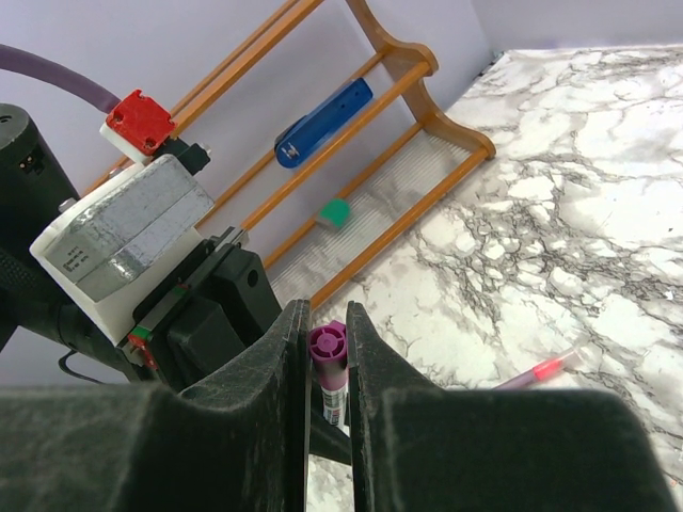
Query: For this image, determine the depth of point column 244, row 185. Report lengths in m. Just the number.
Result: 0.66
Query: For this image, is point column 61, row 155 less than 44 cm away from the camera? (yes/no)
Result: No
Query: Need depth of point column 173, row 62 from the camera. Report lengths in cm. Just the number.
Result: 58
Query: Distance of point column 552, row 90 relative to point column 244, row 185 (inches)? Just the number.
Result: 18
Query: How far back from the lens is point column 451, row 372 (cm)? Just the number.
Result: 41
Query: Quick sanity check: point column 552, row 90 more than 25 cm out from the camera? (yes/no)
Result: Yes
